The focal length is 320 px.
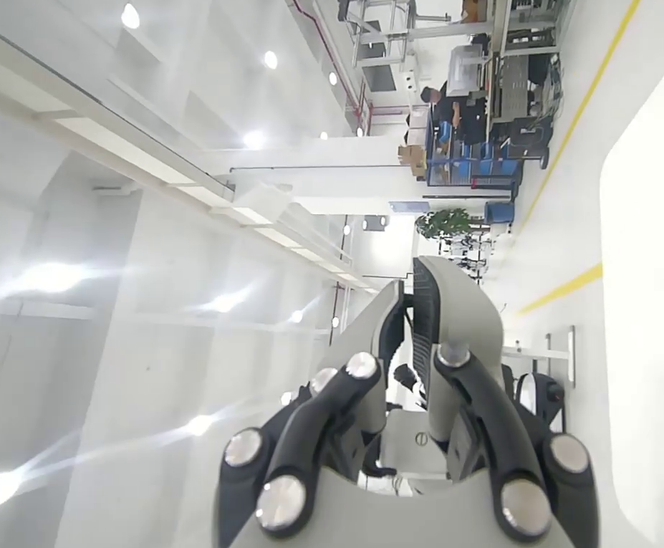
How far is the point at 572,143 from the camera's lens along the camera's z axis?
245.1 cm

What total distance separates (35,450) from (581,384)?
5120 mm

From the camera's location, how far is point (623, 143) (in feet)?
1.400

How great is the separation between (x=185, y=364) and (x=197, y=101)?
3.626 meters

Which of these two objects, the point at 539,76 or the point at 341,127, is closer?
the point at 539,76

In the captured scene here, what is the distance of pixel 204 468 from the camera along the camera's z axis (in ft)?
17.127

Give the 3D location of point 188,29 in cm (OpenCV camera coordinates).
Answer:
(-158.6, -287.9, 430.5)

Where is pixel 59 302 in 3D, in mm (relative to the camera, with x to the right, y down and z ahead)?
(-2789, 315, 4214)

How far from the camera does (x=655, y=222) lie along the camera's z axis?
332mm

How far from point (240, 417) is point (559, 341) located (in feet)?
16.667

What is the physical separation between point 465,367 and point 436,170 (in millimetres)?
5444

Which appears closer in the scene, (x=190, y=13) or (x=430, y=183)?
(x=190, y=13)

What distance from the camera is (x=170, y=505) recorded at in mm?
4816

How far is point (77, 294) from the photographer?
14.205 ft

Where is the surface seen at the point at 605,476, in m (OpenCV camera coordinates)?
(1.623, 1.219, 1.558)

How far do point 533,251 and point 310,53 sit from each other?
5.097 m

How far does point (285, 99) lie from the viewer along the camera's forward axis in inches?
232.16

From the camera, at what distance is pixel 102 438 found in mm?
4263

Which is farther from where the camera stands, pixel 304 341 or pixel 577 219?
pixel 304 341

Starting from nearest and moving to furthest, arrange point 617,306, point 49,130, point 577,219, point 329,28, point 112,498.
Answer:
point 617,306, point 577,219, point 49,130, point 112,498, point 329,28

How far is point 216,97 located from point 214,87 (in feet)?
0.391

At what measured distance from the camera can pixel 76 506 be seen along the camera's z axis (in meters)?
4.049

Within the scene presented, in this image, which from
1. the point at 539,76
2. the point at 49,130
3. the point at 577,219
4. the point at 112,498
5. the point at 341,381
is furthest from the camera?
the point at 112,498
